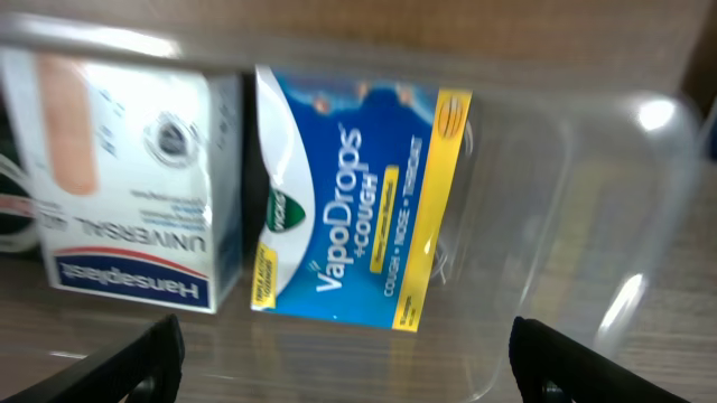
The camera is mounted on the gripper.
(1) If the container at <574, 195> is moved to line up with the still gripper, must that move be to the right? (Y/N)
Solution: N
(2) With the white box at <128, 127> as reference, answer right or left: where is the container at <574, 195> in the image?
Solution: Right
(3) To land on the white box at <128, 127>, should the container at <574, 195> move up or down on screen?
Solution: Up
